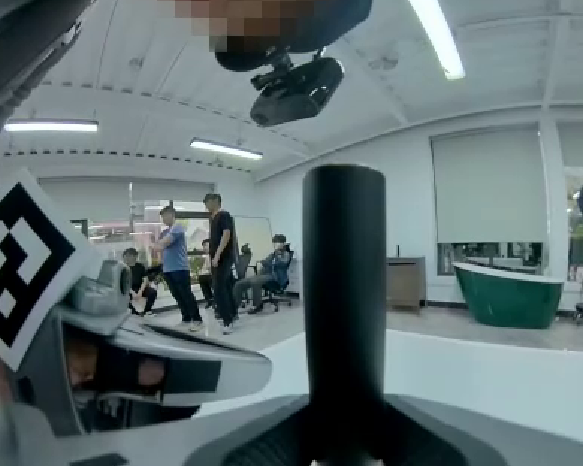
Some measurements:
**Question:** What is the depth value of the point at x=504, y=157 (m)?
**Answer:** 2.035 meters

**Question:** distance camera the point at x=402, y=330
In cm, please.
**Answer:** 190.7 centimeters

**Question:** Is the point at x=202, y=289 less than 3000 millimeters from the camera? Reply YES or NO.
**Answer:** NO

